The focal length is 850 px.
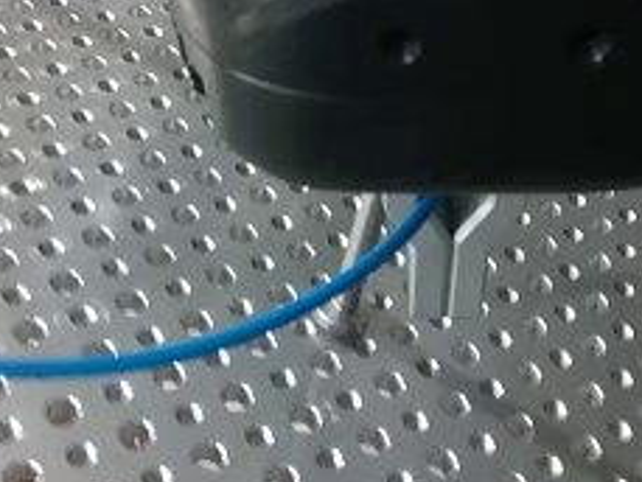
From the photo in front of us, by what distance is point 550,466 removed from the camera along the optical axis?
23.9cm

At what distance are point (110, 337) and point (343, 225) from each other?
0.087 metres

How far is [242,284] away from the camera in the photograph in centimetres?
26.6

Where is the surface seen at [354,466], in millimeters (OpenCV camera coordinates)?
(9, 61, 229)

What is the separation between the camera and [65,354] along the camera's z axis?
0.239 m

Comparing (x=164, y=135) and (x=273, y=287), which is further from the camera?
(x=164, y=135)

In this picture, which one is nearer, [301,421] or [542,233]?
[301,421]

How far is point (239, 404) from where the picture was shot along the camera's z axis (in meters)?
0.241

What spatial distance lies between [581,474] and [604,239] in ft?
0.329

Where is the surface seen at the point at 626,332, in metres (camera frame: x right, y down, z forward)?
(0.102, 0.031, 0.280)

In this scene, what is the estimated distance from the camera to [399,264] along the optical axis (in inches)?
11.01

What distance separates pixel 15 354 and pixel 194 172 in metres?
0.089

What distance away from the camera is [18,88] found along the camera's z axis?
0.310 m

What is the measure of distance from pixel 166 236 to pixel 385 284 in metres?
0.071

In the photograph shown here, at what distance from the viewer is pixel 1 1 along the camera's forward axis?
1.129 feet

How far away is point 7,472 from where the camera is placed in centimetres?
21.5

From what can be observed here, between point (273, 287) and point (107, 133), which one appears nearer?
point (273, 287)

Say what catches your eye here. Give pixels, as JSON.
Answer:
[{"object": "blue cable", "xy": [124, 357]}]
